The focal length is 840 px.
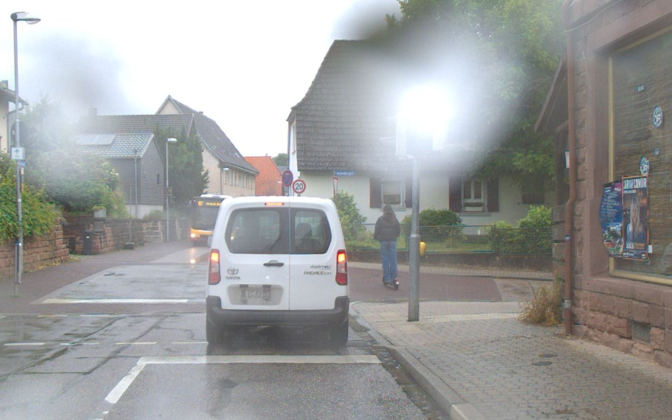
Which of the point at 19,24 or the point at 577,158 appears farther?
the point at 19,24

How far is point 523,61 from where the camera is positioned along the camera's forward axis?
2961 centimetres

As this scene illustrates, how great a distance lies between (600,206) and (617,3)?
212 cm

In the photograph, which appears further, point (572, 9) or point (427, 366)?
point (572, 9)

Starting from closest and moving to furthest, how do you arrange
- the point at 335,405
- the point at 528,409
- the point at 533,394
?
the point at 528,409 < the point at 533,394 < the point at 335,405

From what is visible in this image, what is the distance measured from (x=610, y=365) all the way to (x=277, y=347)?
3.84 m

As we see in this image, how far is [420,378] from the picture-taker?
8.17 m

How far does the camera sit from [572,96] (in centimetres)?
982

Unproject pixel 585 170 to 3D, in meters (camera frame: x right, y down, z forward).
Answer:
(2.89, -0.44, 9.81)

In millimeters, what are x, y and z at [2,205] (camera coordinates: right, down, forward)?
(-8179, -110, 20225)

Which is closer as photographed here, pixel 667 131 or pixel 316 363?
pixel 667 131

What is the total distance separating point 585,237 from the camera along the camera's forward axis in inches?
384

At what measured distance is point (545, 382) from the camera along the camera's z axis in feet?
23.9

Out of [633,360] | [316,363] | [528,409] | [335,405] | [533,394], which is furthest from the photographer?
[335,405]

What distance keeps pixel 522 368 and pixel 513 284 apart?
13.2 metres

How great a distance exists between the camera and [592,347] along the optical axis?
9.00 metres

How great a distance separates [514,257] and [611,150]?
16820mm

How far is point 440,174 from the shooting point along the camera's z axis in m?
37.0

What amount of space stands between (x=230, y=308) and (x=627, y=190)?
465 cm

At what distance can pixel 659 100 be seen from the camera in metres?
8.57

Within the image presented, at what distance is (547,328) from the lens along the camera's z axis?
10.8 metres

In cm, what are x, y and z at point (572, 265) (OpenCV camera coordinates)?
(277, 62, 993)

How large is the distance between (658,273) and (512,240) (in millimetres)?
17690
